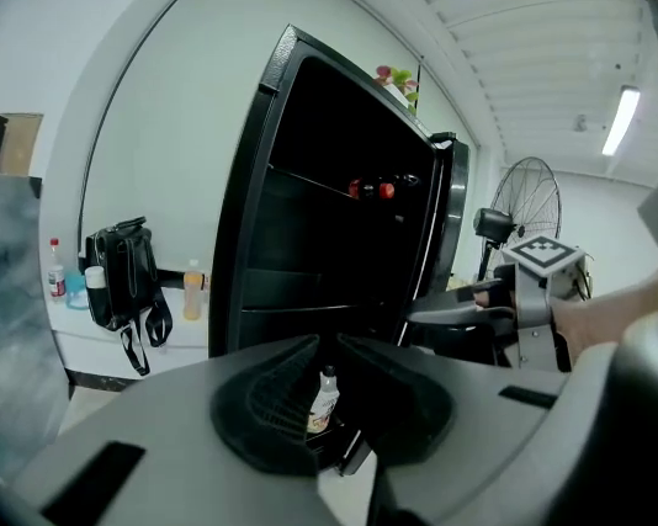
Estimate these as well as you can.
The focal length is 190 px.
1. From where this photo was taken, how far away is the surface at 159,264? Tell me briefly.
It's 25 inches away.
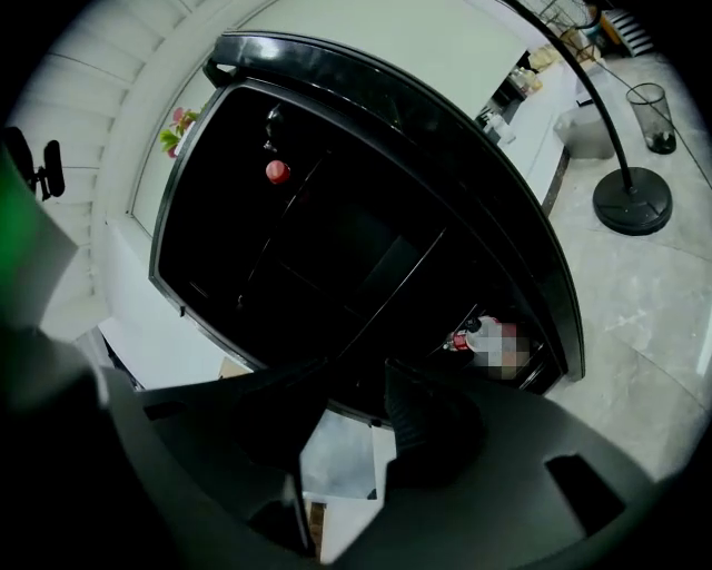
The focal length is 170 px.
2. From where this photo was taken, how far away is the red-capped bottle at 470,334? Tell me briefly.
It's 12 inches away.
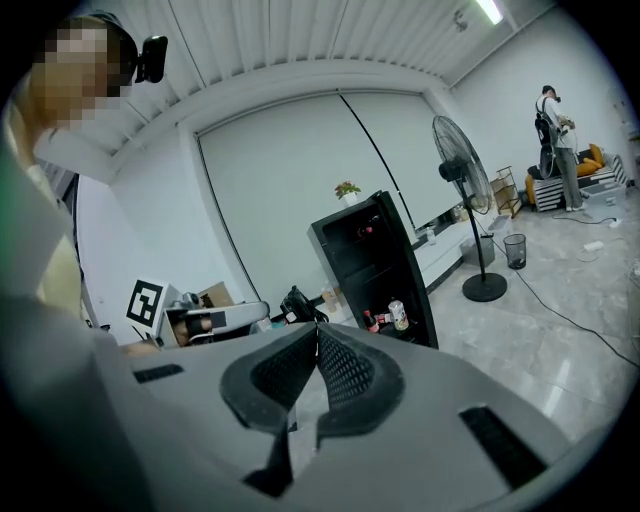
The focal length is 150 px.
3. From where this photo was taken, how far away is the surface at 330,234? Tell me briefly.
It's 33 inches away.
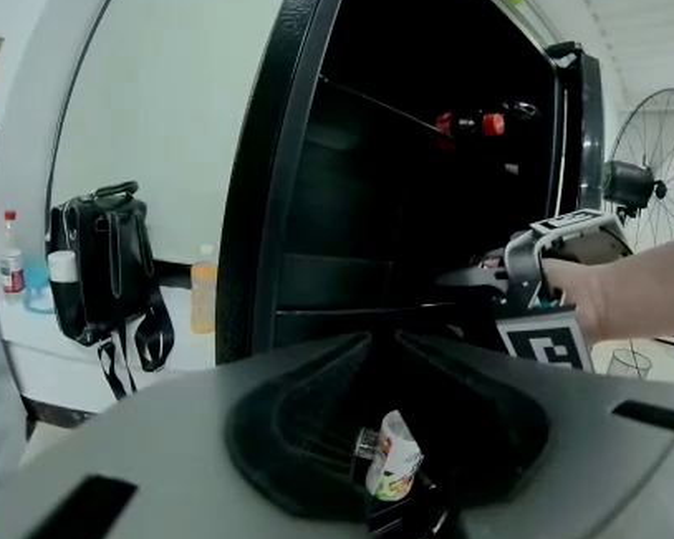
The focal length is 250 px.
4. From where this photo was taken, how far away is the surface at 240,119? Tell me briefly.
It's 26 inches away.
